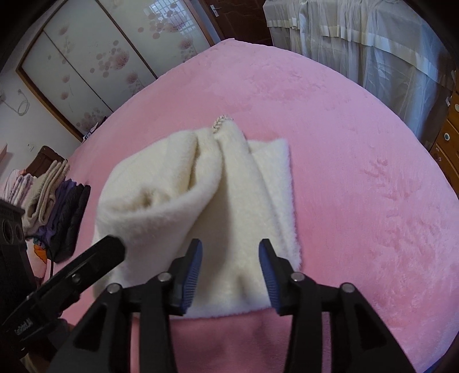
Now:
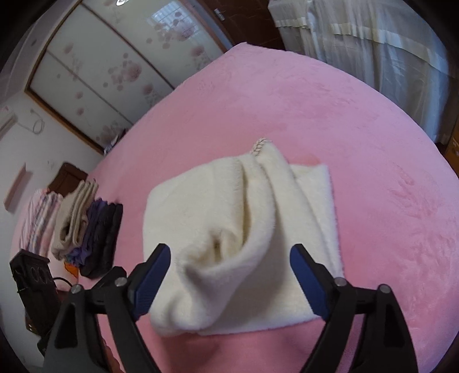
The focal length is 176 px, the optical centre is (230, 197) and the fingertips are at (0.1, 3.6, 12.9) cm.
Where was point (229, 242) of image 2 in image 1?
[161, 201]
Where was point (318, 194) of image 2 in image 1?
[272, 166]
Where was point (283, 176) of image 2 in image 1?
[236, 148]
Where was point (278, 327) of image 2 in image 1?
[223, 314]
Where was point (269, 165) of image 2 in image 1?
[226, 140]
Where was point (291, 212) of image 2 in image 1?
[239, 182]
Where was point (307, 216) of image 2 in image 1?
[256, 185]
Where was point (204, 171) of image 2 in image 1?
[161, 144]
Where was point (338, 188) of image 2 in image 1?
[298, 164]
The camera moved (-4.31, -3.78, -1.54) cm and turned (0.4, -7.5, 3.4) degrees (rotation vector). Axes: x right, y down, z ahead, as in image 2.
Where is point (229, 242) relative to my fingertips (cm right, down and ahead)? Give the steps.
Match in image 1: (161, 201)
Lens distortion: too large to triangulate
Depth by eye ≈ 19.0 cm
Right of the camera = (x − centre x) × depth / focal length = (229 − 230) × 19.0 / 176 = -0.1 cm
Down from the camera = (y − centre y) × depth / focal length = (242 − 197) × 19.0 / 176 = 4.9 cm
Offset = (right, down, depth) − fingertips = (-0.1, 4.9, 19.0) − (0.1, 3.6, 12.9) = (-0.2, 1.3, 6.1) cm
Would closing now pinch that exact spot? no
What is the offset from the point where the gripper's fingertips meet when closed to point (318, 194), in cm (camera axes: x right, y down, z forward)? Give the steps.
Match in image 1: (272, 166)
Lens distortion: small
With the camera's turn undone = (272, 166) rotated by (-0.4, 7.5, -3.4) degrees = (295, 163)
Disparity in y = 163 − 194 = -31 px
Pixels from centre = 163 − 197 = -34 px
Depth = (focal length × move down − pixels from centre × move ahead) / disparity = (176 × (-3.78) − (-34) × (-1.54)) / (-31) = (-665.28 − 52.36) / (-31) = -717.64 / (-31) = 23.1 cm
Right of the camera ≈ 12.6 cm
Down from the camera ≈ -0.5 cm
Offset = (right, down, depth) − fingertips = (12.6, -0.5, 23.1) − (0.1, 3.6, 12.9) = (12.5, -4.1, 10.2) cm
Would closing now pinch that exact spot? no
